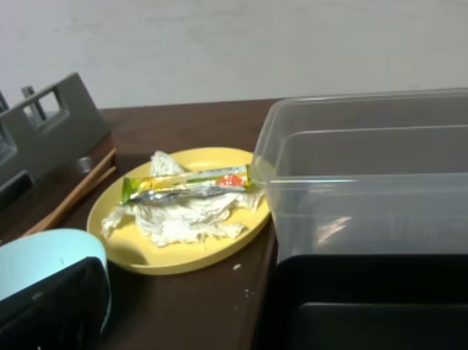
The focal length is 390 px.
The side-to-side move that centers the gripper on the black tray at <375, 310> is 0.06 metres to the right.
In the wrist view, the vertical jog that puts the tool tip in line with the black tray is 0.14 metres down.
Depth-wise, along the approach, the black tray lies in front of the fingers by 0.13 metres.
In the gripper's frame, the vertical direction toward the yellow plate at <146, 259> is down.
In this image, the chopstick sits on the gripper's left.
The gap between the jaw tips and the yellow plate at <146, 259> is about 0.27 metres.
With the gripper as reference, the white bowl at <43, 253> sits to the left.
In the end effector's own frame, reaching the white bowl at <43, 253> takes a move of 0.21 metres to the left, 0.14 metres down and 0.18 metres forward.
